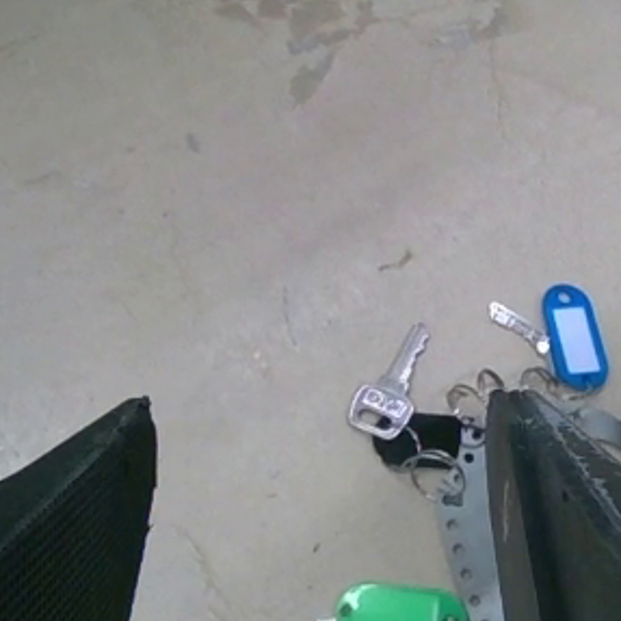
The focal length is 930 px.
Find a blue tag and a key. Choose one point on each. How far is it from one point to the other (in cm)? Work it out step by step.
Blue tag: at (576, 349), depth ≈ 39.0 cm
Key: at (379, 405), depth ≈ 38.3 cm
Difference in the image plane ≈ 8.5 cm
Depth difference = 39.0 - 38.3 = 0.7 cm
Straight-line distance = √(difference in the image plane² + depth difference²) = √(8.5² + 0.7²) = 8.5 cm
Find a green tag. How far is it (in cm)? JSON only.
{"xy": [412, 619], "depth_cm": 34.2}
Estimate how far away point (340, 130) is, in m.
0.44
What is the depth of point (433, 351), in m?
0.40
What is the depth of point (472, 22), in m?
0.47
